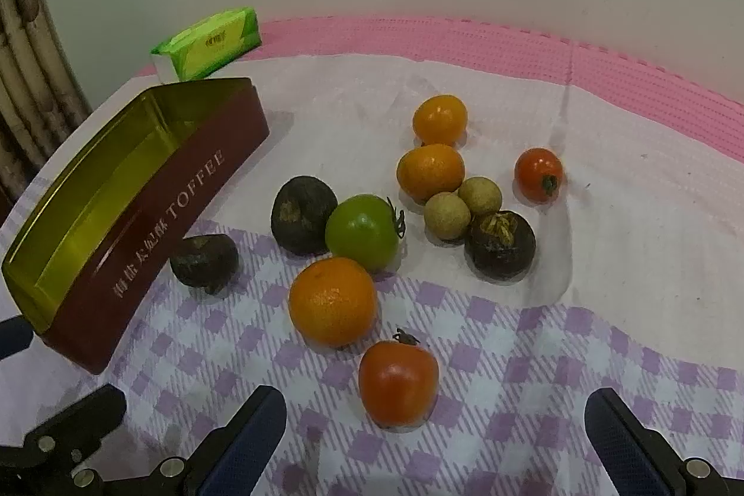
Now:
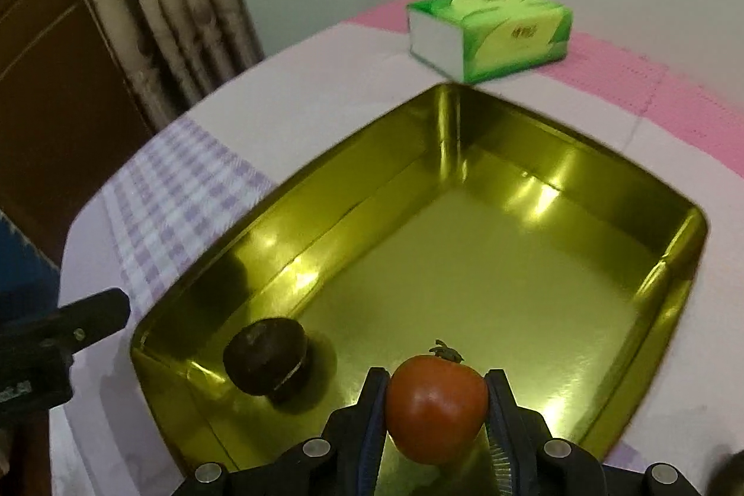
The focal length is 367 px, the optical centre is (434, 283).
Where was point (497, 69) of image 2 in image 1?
[203, 70]
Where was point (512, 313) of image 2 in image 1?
hidden
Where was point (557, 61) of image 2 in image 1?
[255, 47]
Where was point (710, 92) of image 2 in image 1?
[388, 14]
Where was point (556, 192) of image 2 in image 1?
hidden
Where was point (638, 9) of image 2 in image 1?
out of view
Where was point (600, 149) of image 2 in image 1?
[206, 83]
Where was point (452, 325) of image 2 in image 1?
hidden
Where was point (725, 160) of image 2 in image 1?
[368, 51]
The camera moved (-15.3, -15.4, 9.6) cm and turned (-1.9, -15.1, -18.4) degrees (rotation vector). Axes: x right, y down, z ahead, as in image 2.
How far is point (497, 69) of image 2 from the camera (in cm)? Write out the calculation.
Match in image 1: (203, 70)
Lens distortion: too large to triangulate
Depth by eye ~ 28.3 cm
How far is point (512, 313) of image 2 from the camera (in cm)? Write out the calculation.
Match in image 1: hidden, so can't triangulate
Depth by eye ~ 17.6 cm
